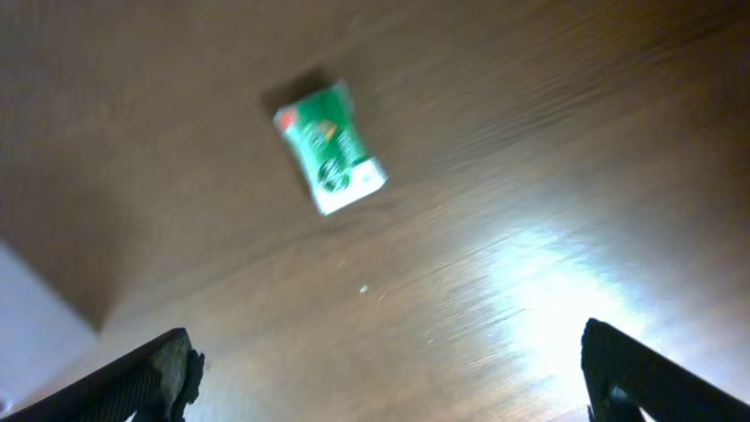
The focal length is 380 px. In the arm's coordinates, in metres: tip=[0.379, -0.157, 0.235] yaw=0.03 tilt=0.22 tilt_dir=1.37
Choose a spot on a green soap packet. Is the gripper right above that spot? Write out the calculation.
Green soap packet: pixel (345, 175)
Where the gripper would land: (359, 196)
Error right in the picture ≈ -0.011 m
Error up in the picture ≈ 0.017 m
Picture right, in the arm's axes = (cos(yaw), sin(yaw)) = (cos(0.03), sin(0.03)) = (1.000, 0.030)
Picture up, in the arm's axes = (-sin(yaw), cos(yaw)) = (-0.030, 1.000)
Move = error right × picture right + error up × picture up = -0.011 × (1.000, 0.030) + 0.017 × (-0.030, 1.000) = (-0.012, 0.017) m
Goal = tip + move = (0.379, -0.157) + (-0.012, 0.017) = (0.367, -0.140) m
Length of the move = √((-0.012)² + 0.017²) = 0.021 m
Lined up (within 0.02 m)? 0.021 ≥ 0.02, so no
